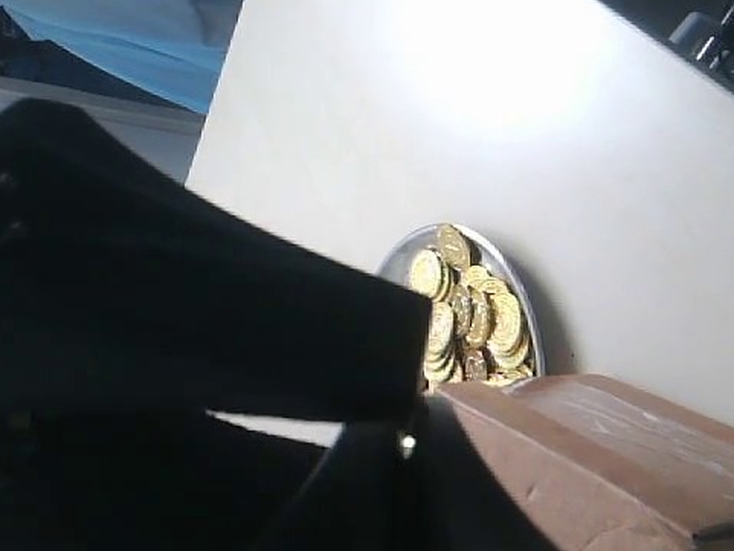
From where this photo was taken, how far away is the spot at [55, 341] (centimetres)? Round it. 9 cm
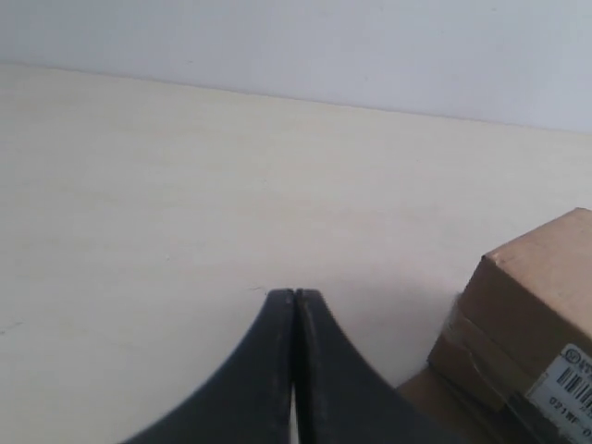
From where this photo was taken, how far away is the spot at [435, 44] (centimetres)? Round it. 65 cm
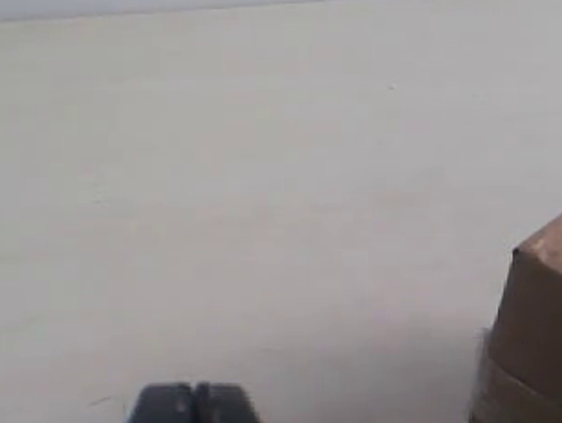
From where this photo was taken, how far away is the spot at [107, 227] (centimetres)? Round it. 45 cm
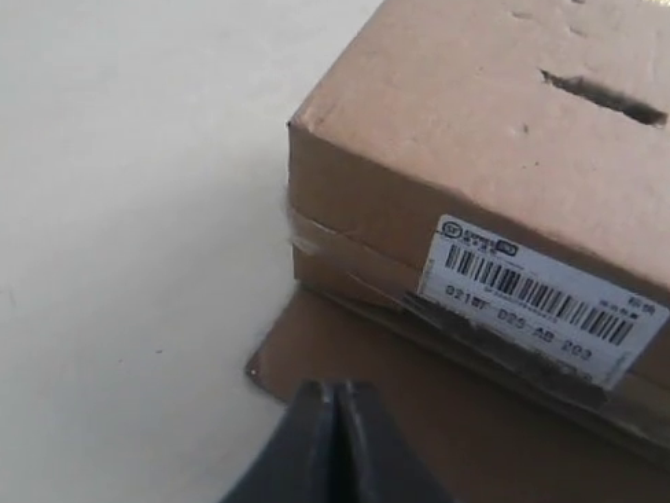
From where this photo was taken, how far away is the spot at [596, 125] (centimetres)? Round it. 23 cm
